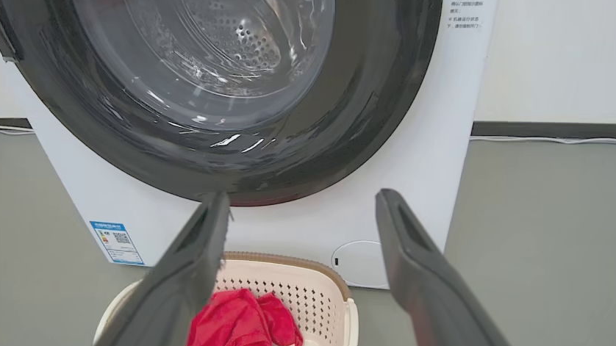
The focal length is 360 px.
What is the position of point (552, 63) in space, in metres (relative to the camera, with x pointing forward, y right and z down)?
(0.780, 0.532, -0.238)

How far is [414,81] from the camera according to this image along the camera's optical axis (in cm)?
34.2

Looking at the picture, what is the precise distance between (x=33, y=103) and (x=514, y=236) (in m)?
0.819

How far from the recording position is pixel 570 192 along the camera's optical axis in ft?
2.492

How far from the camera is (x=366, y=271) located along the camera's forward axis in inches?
23.13

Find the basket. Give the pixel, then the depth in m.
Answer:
(310,302), 0.537 m

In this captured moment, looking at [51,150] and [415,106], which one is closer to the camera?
[415,106]

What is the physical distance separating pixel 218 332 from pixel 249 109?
0.967 feet

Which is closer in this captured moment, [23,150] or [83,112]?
[83,112]

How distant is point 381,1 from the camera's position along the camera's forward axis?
304 millimetres

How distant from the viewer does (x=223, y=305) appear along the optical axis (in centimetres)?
52.1

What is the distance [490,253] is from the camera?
26.32 inches

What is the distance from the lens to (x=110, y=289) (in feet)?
2.178

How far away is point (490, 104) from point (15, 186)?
4.071ft

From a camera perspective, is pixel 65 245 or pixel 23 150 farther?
pixel 23 150

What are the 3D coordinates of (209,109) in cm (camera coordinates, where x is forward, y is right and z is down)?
(46.0, -12.8, -8.1)

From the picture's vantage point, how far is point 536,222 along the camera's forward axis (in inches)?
27.99

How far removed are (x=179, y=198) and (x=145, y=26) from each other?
25.2 centimetres
